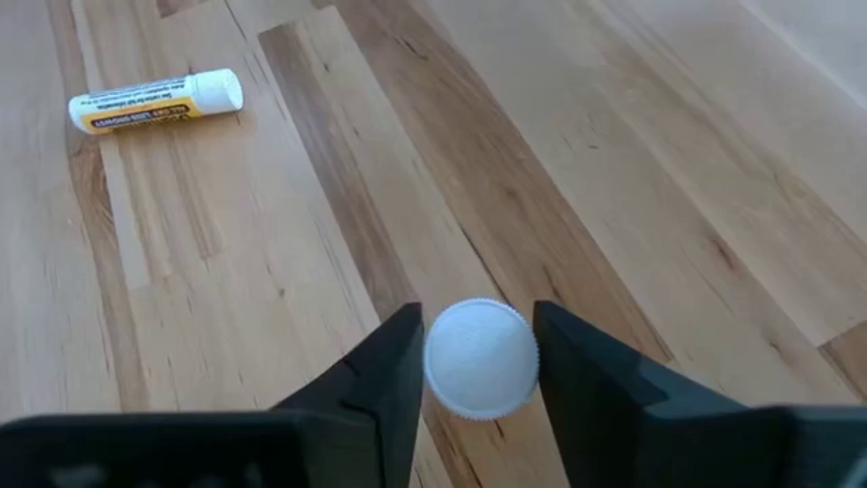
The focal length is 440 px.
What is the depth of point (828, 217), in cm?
17.2
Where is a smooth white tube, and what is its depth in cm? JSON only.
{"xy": [155, 100], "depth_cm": 19.5}
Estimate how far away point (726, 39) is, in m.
0.21
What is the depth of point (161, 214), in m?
0.19
